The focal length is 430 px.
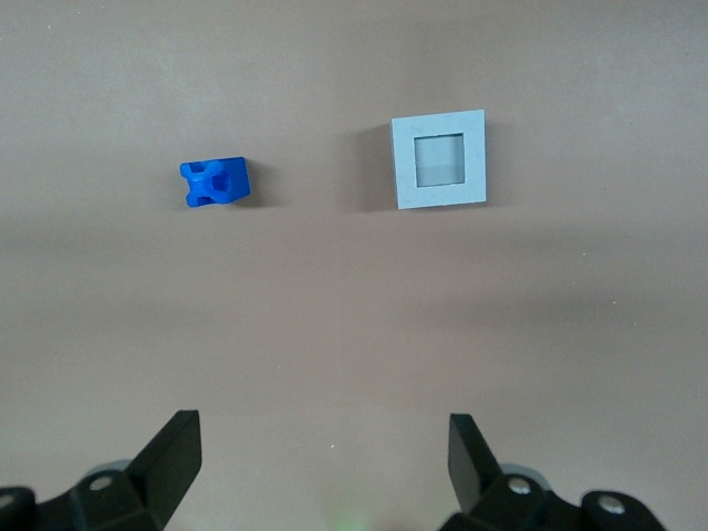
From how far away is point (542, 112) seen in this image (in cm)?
48.4

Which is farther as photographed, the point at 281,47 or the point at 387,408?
the point at 387,408

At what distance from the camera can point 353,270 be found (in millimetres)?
541

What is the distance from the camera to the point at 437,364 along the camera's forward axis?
574mm

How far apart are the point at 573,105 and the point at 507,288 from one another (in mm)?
226

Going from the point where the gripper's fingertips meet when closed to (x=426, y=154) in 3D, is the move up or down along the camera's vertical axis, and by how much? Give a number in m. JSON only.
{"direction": "up", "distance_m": 0.168}

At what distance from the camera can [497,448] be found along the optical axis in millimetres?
609

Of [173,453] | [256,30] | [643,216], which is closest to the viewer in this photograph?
[173,453]

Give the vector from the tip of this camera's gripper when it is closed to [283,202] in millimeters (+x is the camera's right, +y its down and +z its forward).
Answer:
(-82, -130, 364)

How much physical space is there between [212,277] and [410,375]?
0.29 m

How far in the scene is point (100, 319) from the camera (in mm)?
567

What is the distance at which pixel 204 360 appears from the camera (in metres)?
0.58

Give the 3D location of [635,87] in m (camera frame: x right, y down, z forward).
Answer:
(0.311, -0.200, 0.474)

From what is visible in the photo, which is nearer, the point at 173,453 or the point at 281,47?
the point at 173,453

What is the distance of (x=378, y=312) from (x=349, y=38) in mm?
326

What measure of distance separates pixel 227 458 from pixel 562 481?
0.49 metres

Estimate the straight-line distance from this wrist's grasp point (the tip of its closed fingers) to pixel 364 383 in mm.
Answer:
443

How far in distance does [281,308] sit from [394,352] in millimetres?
161

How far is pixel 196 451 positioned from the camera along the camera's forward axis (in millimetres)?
147

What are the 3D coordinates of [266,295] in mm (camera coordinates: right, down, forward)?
(-120, 39, 553)

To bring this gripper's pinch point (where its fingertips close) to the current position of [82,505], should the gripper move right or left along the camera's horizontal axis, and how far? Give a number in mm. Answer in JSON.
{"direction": "left", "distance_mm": 49}

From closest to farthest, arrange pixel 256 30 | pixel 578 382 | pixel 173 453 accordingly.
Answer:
1. pixel 173 453
2. pixel 256 30
3. pixel 578 382

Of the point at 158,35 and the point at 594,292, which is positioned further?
the point at 594,292

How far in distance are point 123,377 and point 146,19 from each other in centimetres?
45.7

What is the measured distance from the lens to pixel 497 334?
560 mm

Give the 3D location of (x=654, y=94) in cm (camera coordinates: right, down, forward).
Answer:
(33.3, -19.3, 47.5)

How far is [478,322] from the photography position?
0.56m
